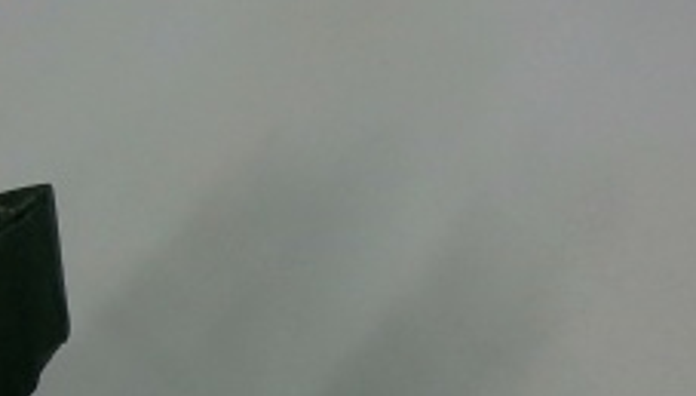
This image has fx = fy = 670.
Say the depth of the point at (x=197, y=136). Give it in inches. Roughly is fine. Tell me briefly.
In this image, the depth of the point at (x=197, y=136) is roughly 11 inches.

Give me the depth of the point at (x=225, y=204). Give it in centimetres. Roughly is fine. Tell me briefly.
Looking through the camera, the point at (x=225, y=204) is about 26 centimetres away.

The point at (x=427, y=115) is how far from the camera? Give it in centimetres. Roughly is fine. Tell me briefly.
The distance from the camera to the point at (x=427, y=115) is 28 centimetres.

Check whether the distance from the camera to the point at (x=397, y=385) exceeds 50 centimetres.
No

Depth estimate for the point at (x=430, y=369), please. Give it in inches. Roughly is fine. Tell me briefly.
The estimated depth of the point at (x=430, y=369) from the camera is 9 inches.

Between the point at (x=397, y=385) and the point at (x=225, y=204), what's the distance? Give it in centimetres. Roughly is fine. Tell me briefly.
The point at (x=397, y=385) and the point at (x=225, y=204) are 9 centimetres apart.

